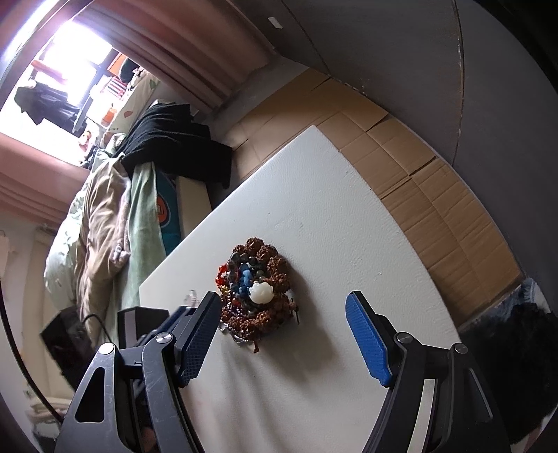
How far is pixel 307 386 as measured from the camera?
155mm

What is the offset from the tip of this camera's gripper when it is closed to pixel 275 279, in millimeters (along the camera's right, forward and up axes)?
(-7, 48, 3)

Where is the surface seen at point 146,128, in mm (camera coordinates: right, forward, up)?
(-623, 743, 510)

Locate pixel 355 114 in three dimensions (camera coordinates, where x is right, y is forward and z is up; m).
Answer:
(0.291, 0.712, 0.498)

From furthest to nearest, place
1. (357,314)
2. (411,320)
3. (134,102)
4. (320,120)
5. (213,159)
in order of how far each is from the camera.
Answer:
(134,102) > (213,159) > (320,120) > (411,320) > (357,314)

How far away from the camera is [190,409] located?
0.218m

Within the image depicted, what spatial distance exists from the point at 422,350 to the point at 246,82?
1676mm

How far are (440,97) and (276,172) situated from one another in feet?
1.543

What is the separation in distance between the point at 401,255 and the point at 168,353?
0.513 feet

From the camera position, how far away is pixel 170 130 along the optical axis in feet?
2.620

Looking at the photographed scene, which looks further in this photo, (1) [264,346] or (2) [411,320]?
(1) [264,346]

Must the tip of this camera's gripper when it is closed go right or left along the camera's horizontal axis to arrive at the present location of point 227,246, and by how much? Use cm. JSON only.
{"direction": "left", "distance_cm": 6.6}

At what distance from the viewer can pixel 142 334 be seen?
234 millimetres

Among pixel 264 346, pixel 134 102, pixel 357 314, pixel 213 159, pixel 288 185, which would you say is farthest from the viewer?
pixel 134 102

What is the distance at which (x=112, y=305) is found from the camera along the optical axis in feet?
1.526

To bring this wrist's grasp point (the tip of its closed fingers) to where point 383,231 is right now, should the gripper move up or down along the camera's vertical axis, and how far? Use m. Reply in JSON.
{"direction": "up", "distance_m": 0.043}

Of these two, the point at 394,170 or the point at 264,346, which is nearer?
the point at 264,346

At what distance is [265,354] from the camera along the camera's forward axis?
0.186m

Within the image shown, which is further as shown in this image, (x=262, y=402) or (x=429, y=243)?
(x=429, y=243)

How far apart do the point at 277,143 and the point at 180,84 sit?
0.874m

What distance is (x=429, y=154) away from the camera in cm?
52.6

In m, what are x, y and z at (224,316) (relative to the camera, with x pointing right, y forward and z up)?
(-0.056, 0.191, -0.073)

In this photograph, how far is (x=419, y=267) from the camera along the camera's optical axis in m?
0.132

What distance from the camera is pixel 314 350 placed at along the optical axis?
0.162 metres

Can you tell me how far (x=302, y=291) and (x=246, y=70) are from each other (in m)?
1.573

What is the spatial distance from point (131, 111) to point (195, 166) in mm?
979

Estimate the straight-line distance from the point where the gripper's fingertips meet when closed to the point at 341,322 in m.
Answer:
0.061
